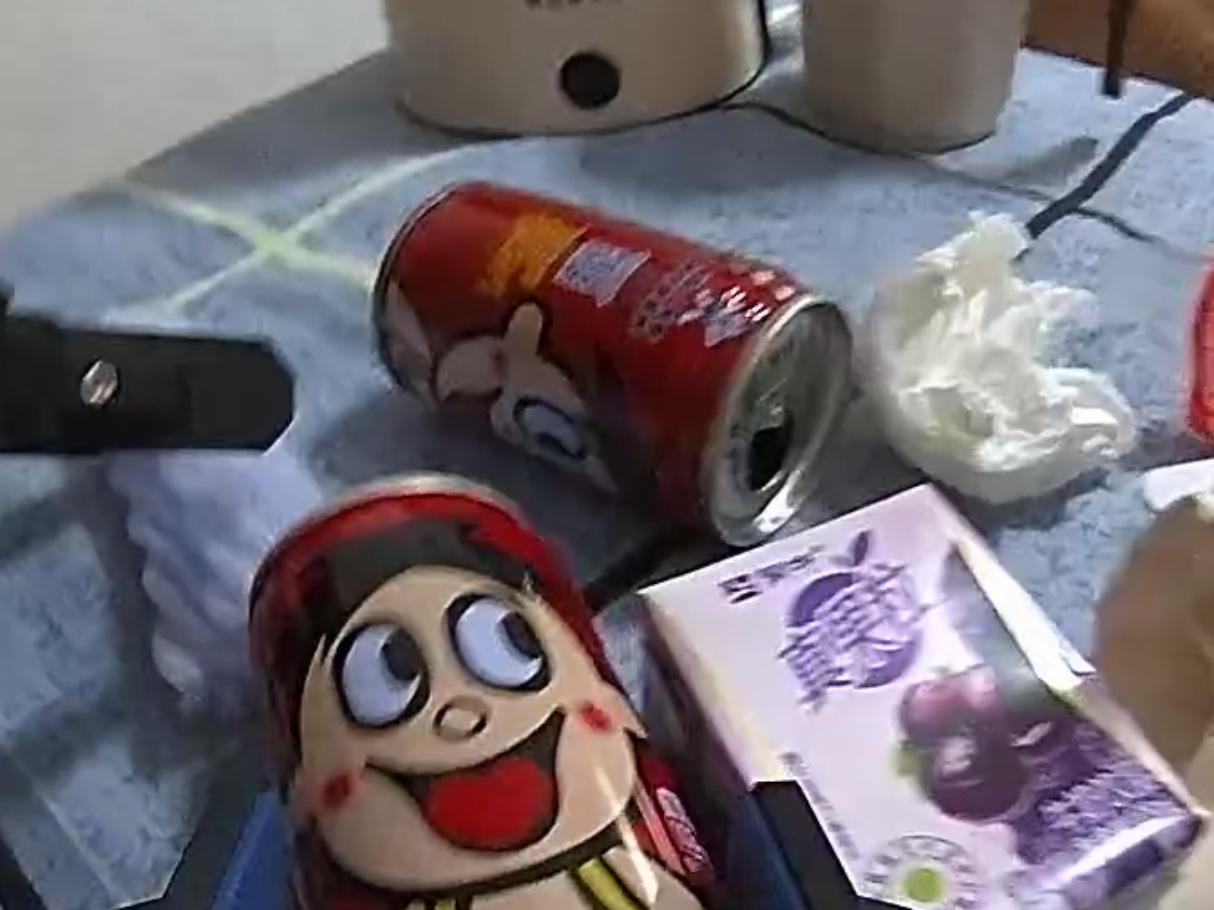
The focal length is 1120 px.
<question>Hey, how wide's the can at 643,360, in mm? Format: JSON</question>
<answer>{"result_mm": 47}</answer>
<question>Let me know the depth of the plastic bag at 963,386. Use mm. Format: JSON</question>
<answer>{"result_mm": 192}</answer>
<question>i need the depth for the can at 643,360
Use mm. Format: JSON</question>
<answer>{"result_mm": 185}</answer>
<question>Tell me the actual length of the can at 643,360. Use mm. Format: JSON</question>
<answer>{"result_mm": 94}</answer>
